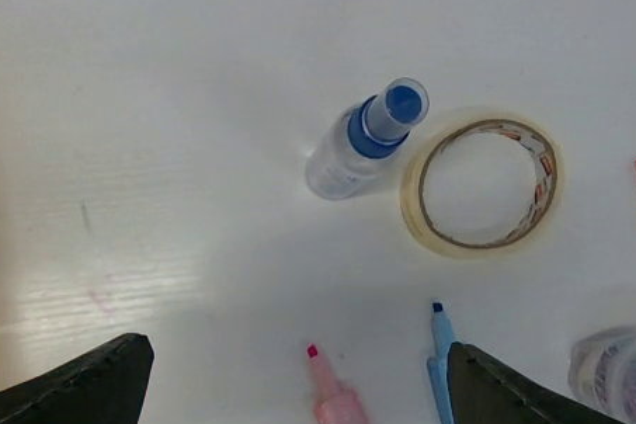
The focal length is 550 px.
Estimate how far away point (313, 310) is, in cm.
31.7
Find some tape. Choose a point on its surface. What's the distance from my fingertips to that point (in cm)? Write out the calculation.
Where the fingertips would meet: pixel (294, 353), depth ≈ 14.9 cm
Tape: pixel (508, 125), depth ≈ 32.5 cm
Ahead = object depth − fingertip depth = 32.5 − 14.9 = 17.6 cm
Right of the fingertips ≈ 12.0 cm
Down from the fingertips ≈ -11.5 cm
Total distance = √(ahead² + right² + down²) = √(17.6² + 12.0² + (-11.5)²) = 24.2 cm
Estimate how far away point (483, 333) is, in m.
0.334
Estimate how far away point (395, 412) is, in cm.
32.5
